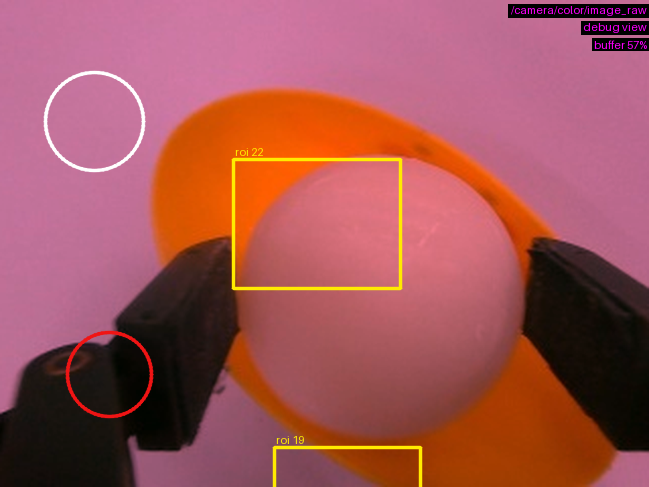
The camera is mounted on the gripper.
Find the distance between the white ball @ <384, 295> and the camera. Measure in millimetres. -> 76
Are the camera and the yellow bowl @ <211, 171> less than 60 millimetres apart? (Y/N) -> N
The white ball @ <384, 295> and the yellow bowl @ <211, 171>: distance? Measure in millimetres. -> 67
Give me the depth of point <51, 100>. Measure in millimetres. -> 190
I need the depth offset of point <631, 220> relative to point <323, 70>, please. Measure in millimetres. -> -28
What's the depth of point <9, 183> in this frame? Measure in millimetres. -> 187
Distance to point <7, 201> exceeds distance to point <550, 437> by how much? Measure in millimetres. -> 85
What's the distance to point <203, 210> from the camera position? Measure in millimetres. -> 122
